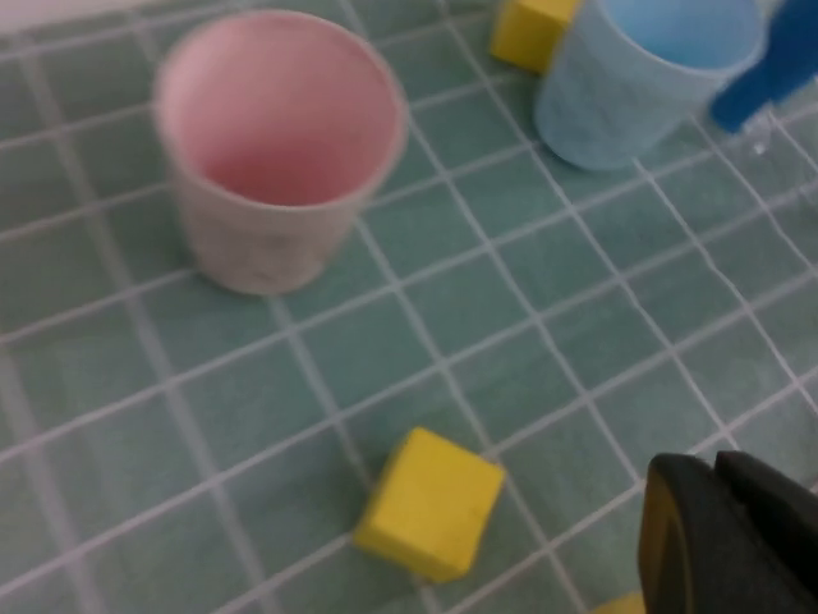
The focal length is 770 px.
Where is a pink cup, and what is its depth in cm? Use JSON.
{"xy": [279, 108], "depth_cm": 29.0}
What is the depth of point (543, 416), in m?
0.34
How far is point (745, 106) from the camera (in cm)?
42.1
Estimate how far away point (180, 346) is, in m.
0.32
